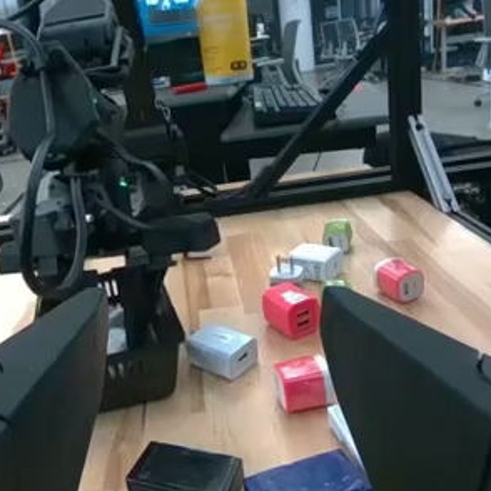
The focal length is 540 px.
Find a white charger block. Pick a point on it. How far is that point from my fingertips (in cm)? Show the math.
Where the fingertips would meet: at (218, 306), depth ≈ 11.0 cm
White charger block: at (221, 348), depth ≈ 42.0 cm
Forward = object depth − fingertip depth = 42.0 − 11.0 = 31.0 cm
Right of the fingertips ≈ 3.1 cm
Down from the fingertips ≈ 8.6 cm
Straight-line distance = √(forward² + right² + down²) = √(31.0² + 3.1² + 8.6²) = 32.3 cm
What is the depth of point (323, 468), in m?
0.302
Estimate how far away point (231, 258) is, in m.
0.631
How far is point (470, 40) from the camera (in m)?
4.181
